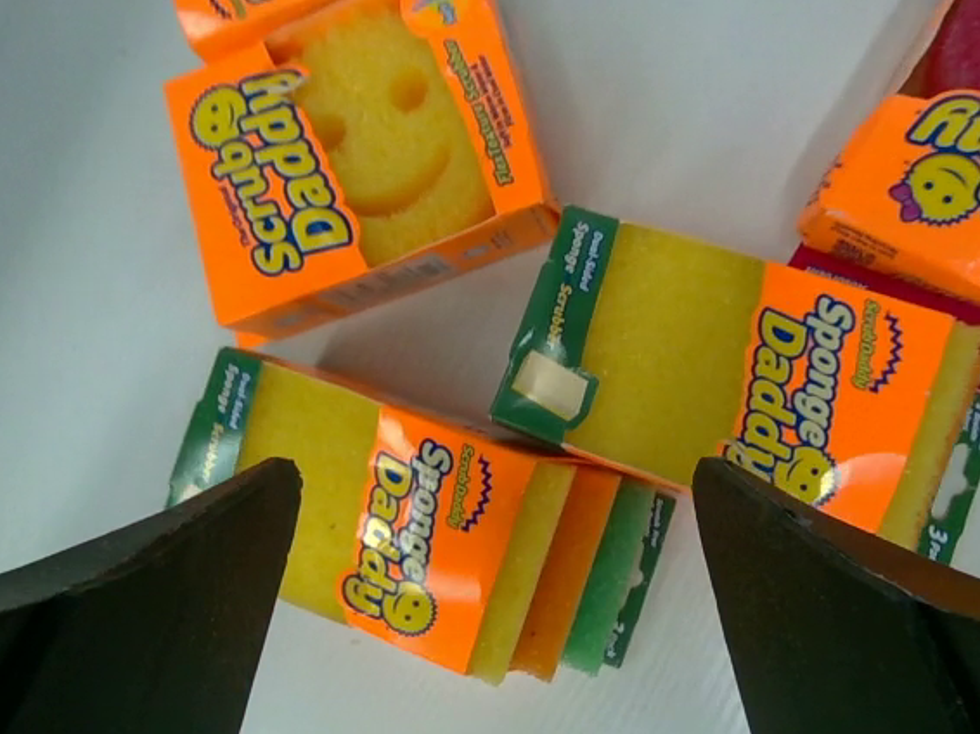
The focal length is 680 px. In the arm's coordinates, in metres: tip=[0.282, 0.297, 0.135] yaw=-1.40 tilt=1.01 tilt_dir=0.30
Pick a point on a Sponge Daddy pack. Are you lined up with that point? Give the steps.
Sponge Daddy pack: pixel (669, 348)
Where the gripper would land if it went straight down: (529, 470)
Gap right in the picture ≈ 0.041 m
Gap up in the picture ≈ 0.036 m
Picture right, in the arm's axes = (cos(yaw), sin(yaw)) = (cos(-1.40), sin(-1.40)) = (0.170, -0.985)
Picture up, in the arm's axes = (-sin(yaw), cos(yaw)) = (0.985, 0.170)
Move = gap right × picture right + gap up × picture up = 0.041 × (0.170, -0.985) + 0.036 × (0.985, 0.170) = (0.042, -0.034) m
Target = tip + move = (0.282, 0.297) + (0.042, -0.034) = (0.324, 0.263) m
Distance to move = √(0.042² + (-0.034)²) = 0.054 m
Lined up (within 0.02 m)? 0.054 ≥ 0.02, so no
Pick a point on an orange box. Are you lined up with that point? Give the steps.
Orange box: pixel (314, 199)
Where the gripper would land if it went straight down: (529, 470)
Gap right in the picture ≈ -0.083 m
Gap up in the picture ≈ 0.099 m
Picture right, in the arm's axes = (cos(yaw), sin(yaw)) = (cos(-1.40), sin(-1.40)) = (0.170, -0.985)
Picture up, in the arm's axes = (-sin(yaw), cos(yaw)) = (0.985, 0.170)
Move = gap right × picture right + gap up × picture up = -0.083 × (0.170, -0.985) + 0.099 × (0.985, 0.170) = (0.083, 0.099) m
Target = tip + move = (0.282, 0.297) + (0.083, 0.099) = (0.365, 0.396) m
Distance to move = √(0.083² + 0.099²) = 0.129 m
Lined up (within 0.02 m)? 0.129 ≥ 0.02, so no
